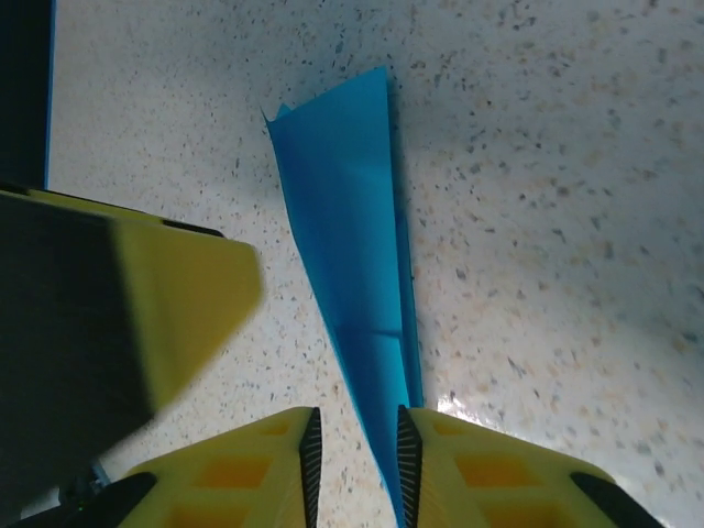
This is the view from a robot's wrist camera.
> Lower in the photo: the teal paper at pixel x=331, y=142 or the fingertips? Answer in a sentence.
The fingertips are lower in the photo.
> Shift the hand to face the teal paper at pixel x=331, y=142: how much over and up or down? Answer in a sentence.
To face the teal paper head-on, the hand should translate 0.011 meters to the left and 0.041 meters up.
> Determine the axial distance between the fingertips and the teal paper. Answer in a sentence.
Depth-wise, along the approach, the teal paper lies in front of the fingers by 0.112 meters.
